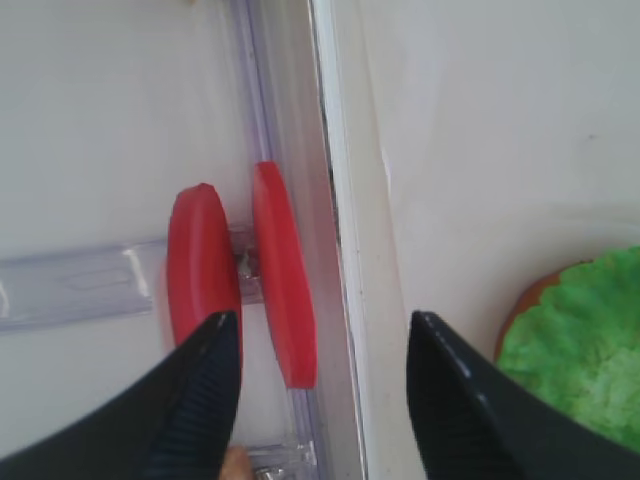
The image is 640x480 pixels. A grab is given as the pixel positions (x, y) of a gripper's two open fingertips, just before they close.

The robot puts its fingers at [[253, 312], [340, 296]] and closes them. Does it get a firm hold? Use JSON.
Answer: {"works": true}

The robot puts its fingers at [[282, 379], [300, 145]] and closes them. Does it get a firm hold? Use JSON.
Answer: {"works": true}

